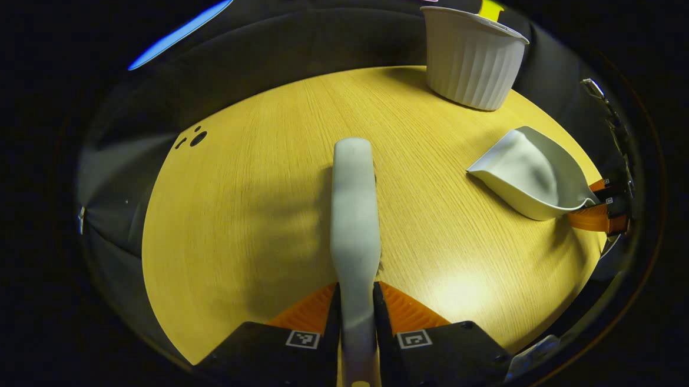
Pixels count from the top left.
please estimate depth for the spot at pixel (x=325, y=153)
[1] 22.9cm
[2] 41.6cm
[1]
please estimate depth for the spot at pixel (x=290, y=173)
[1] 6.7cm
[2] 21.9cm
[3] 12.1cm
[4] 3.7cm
[2]
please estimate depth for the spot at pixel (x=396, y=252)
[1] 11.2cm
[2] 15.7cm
[2]
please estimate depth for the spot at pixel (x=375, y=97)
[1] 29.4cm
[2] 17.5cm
[1]
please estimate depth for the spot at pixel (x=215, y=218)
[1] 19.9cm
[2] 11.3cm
[1]
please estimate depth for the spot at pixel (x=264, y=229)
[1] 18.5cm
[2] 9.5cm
[1]
